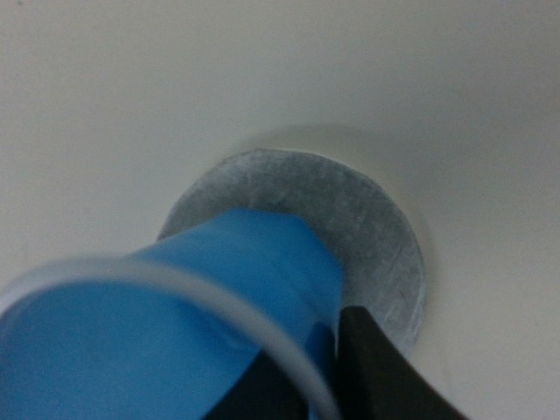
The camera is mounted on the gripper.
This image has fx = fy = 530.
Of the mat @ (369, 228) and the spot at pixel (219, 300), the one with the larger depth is the mat @ (369, 228).
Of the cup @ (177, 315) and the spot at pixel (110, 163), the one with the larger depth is the spot at pixel (110, 163).
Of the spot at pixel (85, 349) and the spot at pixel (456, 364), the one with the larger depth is the spot at pixel (456, 364).
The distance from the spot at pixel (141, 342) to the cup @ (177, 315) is 1.2 cm.
